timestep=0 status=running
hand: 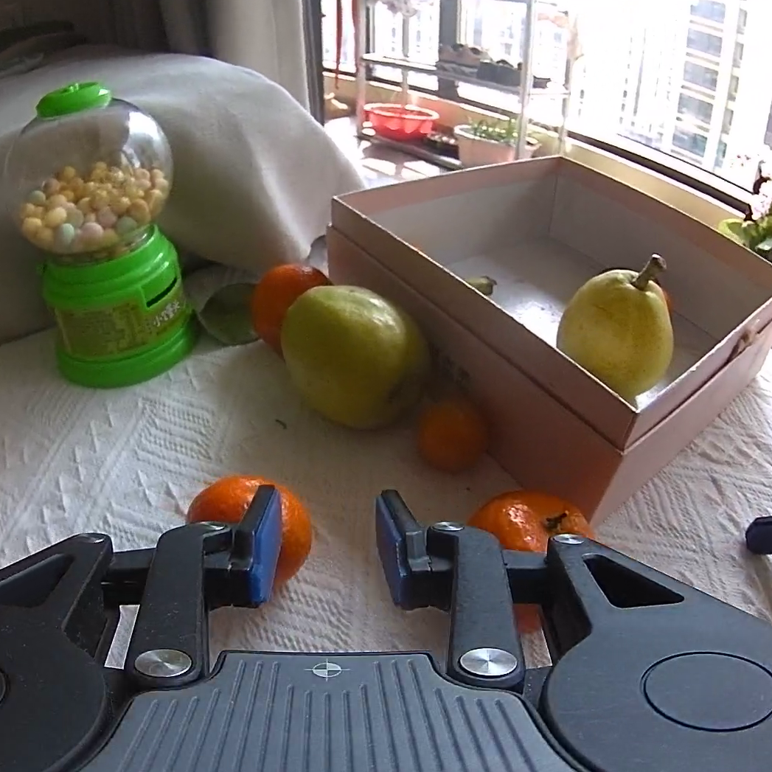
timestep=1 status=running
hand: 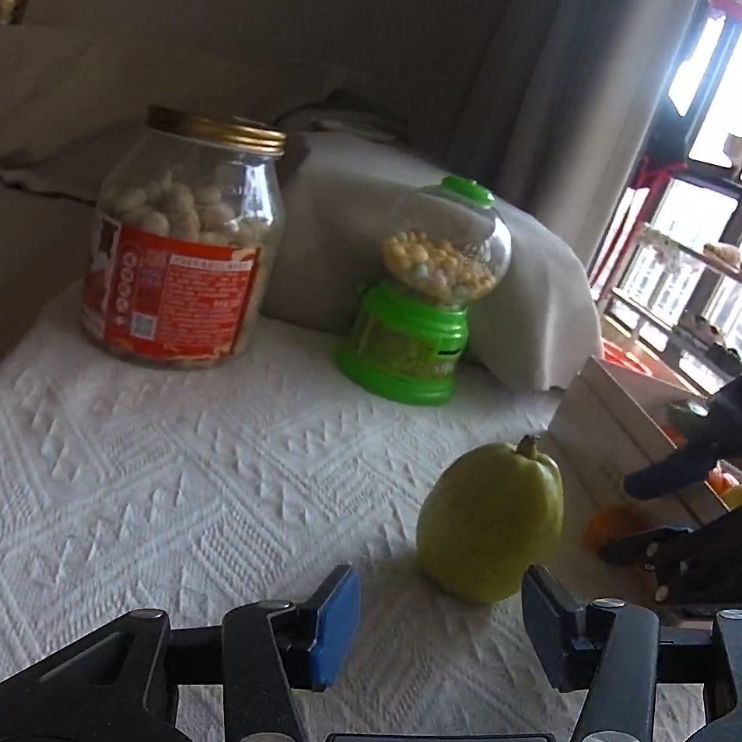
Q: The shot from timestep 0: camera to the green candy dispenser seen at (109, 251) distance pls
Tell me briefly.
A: Roughly 24.9 cm from the viewpoint.
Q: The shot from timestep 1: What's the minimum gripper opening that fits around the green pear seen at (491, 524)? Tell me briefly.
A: Around 6.9 cm, I'd say.
